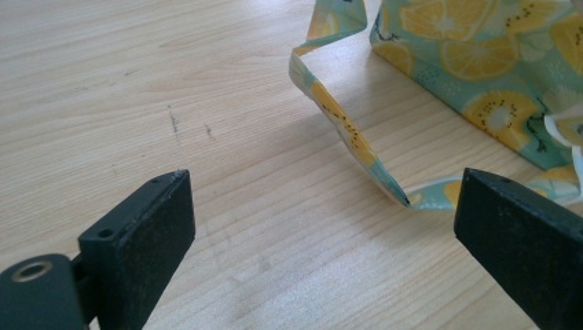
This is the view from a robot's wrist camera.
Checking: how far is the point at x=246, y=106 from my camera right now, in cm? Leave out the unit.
22.1

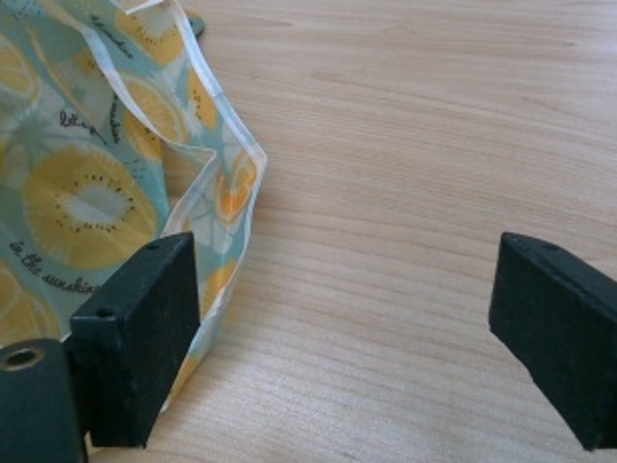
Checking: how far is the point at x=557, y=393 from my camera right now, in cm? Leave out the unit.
7.8

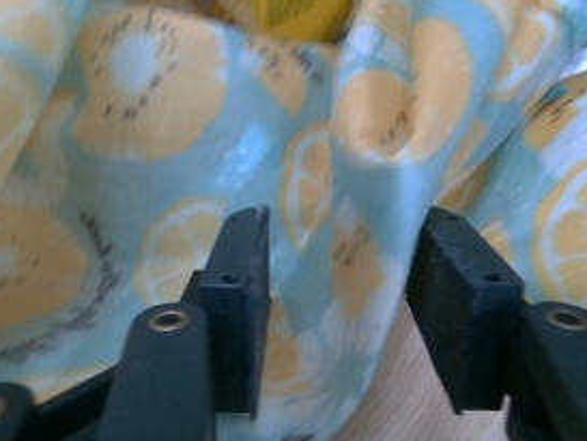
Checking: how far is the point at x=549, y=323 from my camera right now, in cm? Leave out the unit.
6.7

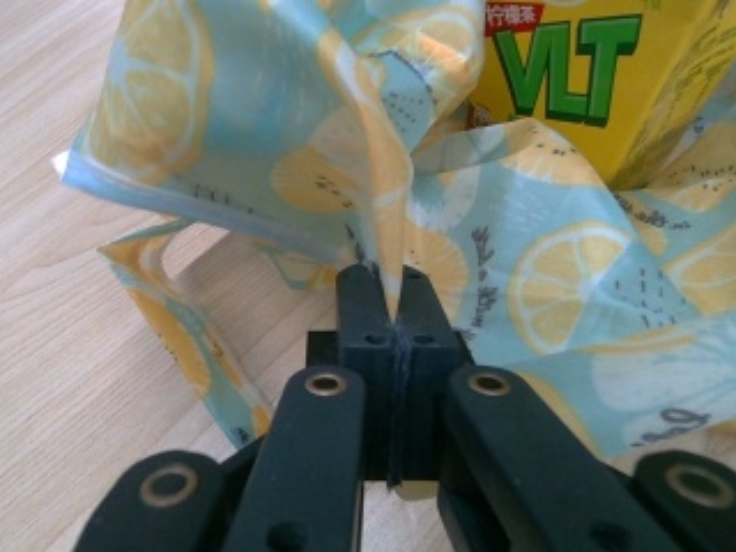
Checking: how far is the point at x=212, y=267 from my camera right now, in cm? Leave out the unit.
20.5

